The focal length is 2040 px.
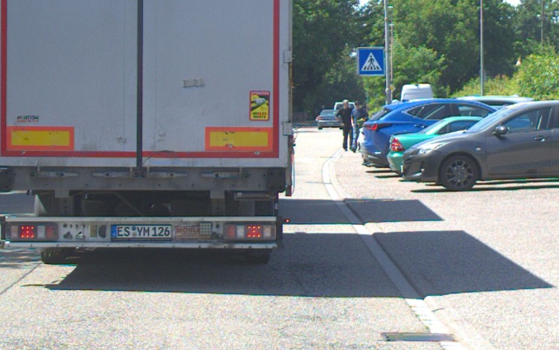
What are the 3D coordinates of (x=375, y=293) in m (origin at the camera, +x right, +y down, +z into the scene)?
(0.82, 1.00, 17.39)

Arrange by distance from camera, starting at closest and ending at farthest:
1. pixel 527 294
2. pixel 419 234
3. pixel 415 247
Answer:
1. pixel 527 294
2. pixel 415 247
3. pixel 419 234

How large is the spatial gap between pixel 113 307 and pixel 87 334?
1.98m

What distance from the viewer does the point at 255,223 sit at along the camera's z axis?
1689cm

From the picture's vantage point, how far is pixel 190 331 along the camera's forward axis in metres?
14.2

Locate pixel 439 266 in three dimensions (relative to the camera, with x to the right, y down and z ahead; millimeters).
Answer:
(1542, 875, 19715)

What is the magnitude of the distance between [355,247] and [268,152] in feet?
19.4

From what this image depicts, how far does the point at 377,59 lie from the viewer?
59.2 meters

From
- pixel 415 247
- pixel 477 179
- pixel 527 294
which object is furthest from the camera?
pixel 477 179

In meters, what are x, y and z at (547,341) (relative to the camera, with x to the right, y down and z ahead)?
(1.79, 1.11, 13.70)

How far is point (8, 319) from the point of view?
48.8 ft

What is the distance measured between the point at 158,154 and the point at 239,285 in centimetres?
168

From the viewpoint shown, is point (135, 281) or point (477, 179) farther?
point (477, 179)

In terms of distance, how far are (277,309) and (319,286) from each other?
1986mm

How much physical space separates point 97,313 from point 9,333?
1.58 meters

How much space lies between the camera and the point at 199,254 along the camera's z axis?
1689cm

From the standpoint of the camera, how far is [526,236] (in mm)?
23461

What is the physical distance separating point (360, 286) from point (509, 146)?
1713 centimetres

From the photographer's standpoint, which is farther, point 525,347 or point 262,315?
point 262,315

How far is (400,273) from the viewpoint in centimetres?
1933

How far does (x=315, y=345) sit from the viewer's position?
13.7m

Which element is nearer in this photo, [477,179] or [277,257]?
[277,257]

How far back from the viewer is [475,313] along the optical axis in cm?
1568
